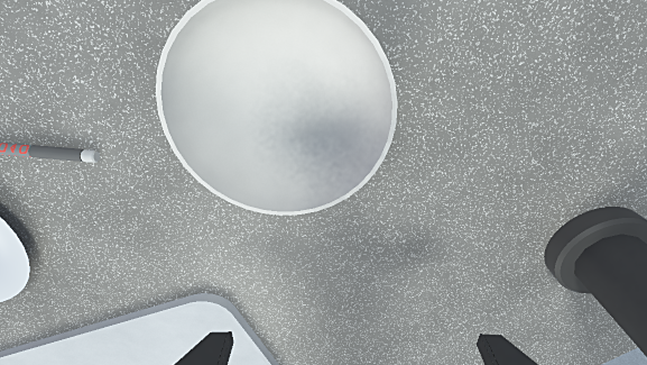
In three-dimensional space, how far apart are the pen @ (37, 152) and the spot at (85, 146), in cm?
My estimate is 3.2 centimetres.
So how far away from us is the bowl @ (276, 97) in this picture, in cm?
About 23.7 centimetres.
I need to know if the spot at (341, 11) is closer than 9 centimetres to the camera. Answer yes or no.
no
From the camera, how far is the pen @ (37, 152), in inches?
That's 10.0 inches.
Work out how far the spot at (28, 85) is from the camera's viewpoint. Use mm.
Around 239 millimetres.
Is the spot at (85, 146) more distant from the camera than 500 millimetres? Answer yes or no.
no
